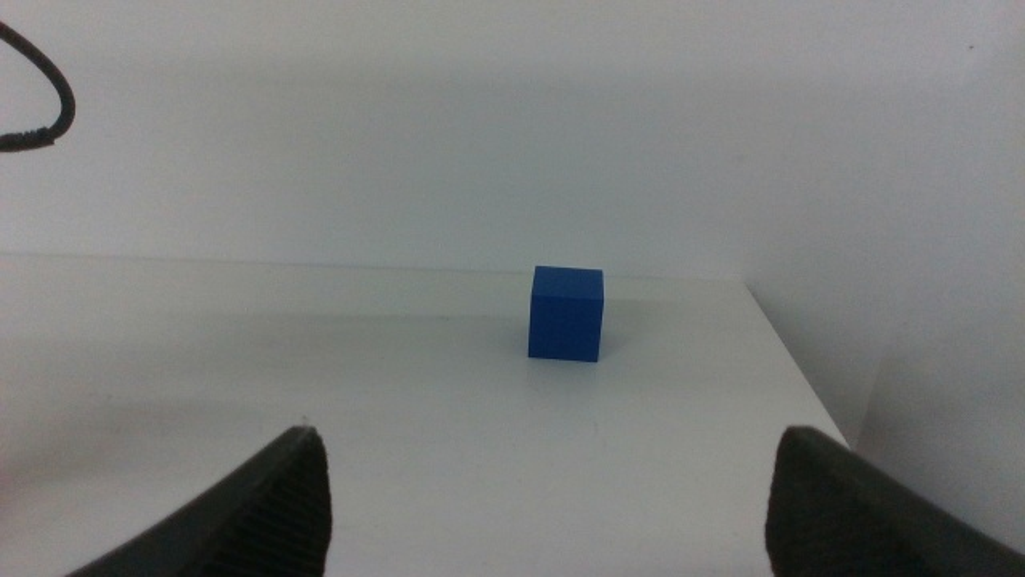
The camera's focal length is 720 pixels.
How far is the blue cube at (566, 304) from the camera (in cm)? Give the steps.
Physical span ~ 6.6 cm
Endpoints: (563, 358), (569, 268)
Apparent span = sqrt((569 - 563)**2 + (358 - 268)**2) = 90 px
Distance = focal length * physical span / apparent span = 720 * 6.6 / 90 = 52.8 cm
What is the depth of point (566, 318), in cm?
50.1
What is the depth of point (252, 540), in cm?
8.9
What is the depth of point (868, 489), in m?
0.093
